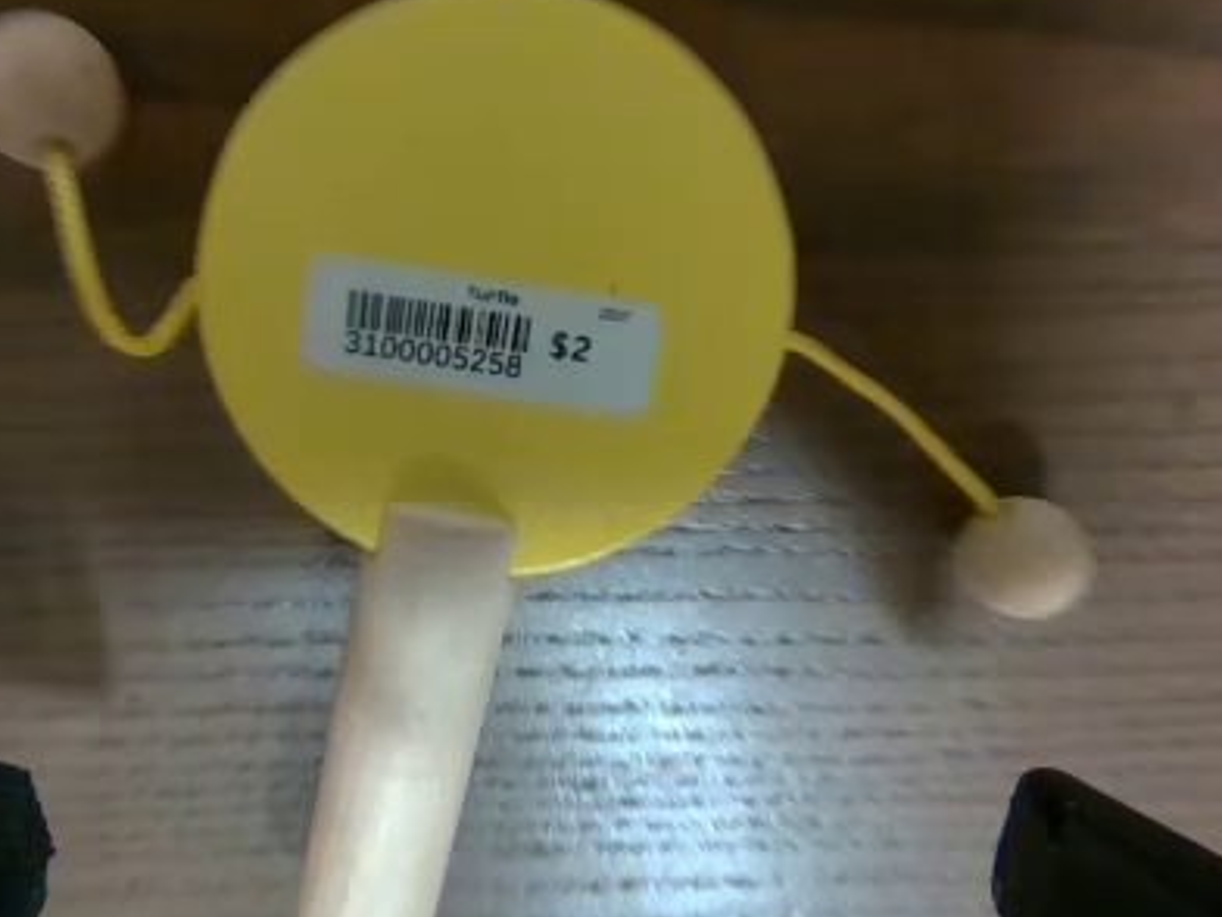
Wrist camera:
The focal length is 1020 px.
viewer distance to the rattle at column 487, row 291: 8 centimeters
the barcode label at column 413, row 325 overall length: 3 centimeters
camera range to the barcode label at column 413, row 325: 8 centimeters
